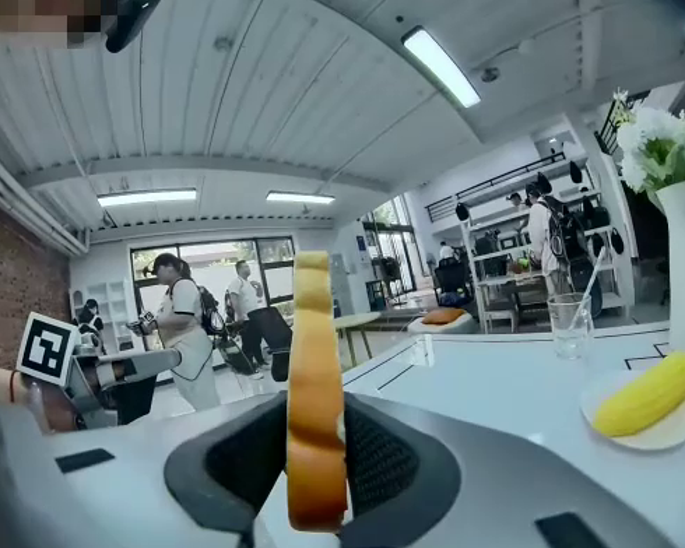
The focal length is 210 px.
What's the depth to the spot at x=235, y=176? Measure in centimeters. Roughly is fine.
about 248 centimeters

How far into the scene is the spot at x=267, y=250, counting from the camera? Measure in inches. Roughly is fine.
about 185 inches

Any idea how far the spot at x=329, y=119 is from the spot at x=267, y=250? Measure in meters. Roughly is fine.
about 3.25 meters

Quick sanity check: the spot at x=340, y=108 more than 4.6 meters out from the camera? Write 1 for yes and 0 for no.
0

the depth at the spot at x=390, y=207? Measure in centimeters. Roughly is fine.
about 561 centimeters

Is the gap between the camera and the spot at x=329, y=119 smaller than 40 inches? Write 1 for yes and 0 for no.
0

